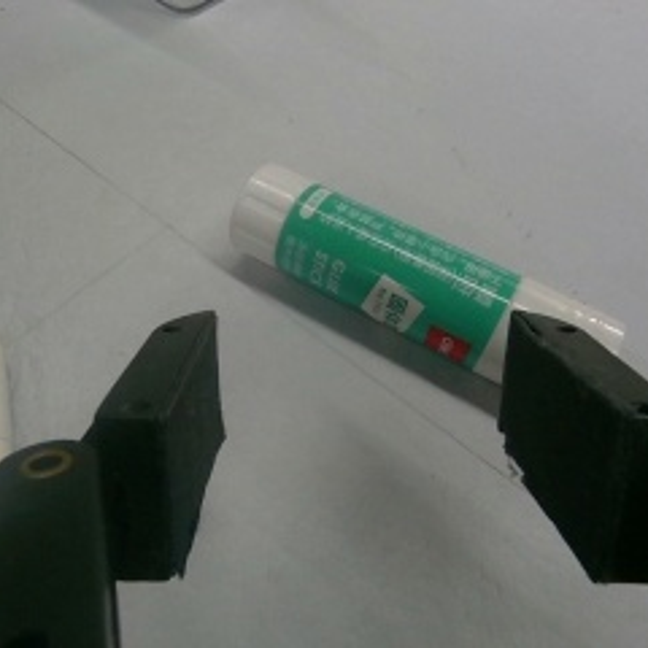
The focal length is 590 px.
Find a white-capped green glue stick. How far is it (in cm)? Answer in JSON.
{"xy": [438, 292], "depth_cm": 13.6}
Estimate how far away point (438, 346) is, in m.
0.142
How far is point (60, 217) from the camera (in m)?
0.174
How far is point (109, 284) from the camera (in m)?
0.161
